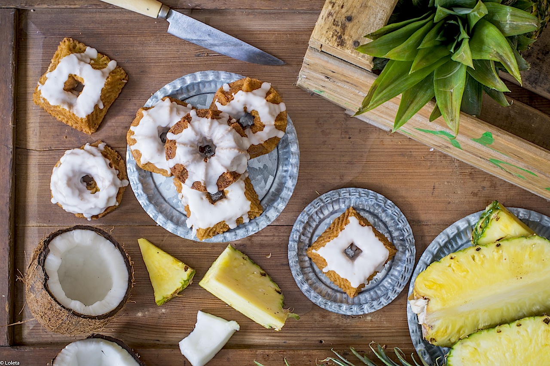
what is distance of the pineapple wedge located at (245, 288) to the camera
about 69.1 centimeters
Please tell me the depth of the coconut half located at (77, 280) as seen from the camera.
about 71.4 centimeters
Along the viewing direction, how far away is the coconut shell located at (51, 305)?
about 64.8 centimeters
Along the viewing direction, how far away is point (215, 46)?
about 71.2 centimeters
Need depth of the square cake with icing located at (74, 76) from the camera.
about 70.3 centimeters
